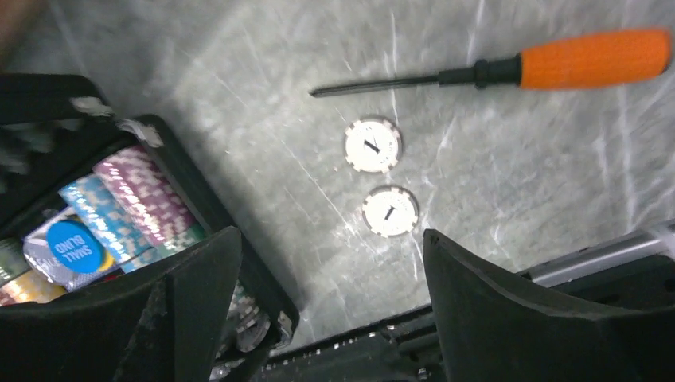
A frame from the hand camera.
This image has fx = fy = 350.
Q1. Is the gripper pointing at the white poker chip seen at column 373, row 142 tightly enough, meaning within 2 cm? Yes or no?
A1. no

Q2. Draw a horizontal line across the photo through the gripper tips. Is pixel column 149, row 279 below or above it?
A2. below

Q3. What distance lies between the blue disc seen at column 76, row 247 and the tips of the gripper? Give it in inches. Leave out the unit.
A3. 9.9

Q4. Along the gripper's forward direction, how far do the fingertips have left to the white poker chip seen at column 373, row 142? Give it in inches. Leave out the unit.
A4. 3.5

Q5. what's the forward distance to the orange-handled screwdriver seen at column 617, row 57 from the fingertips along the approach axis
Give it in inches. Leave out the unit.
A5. 2.9

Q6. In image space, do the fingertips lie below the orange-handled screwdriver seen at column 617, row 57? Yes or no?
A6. yes

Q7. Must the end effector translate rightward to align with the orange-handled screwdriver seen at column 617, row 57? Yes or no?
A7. yes

